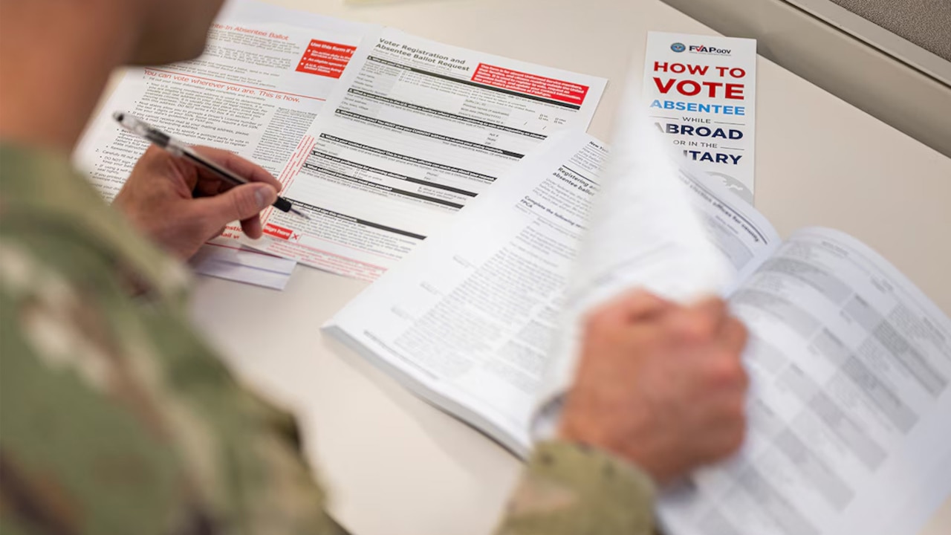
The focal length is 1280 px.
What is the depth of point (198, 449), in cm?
50.2
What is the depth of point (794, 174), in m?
0.82
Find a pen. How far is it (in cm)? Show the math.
Position in the image: (190, 155)
Opposite edges: (114, 114), (308, 218)
Size in pixels = √((308 − 114)² + (218 − 114)²) = 220 px
Real size ≈ 13.3 cm
Depth = focal length × real size ÷ size in pixels = 1280 × 13.3 ÷ 220 = 77.4 cm
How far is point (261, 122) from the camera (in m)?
0.86
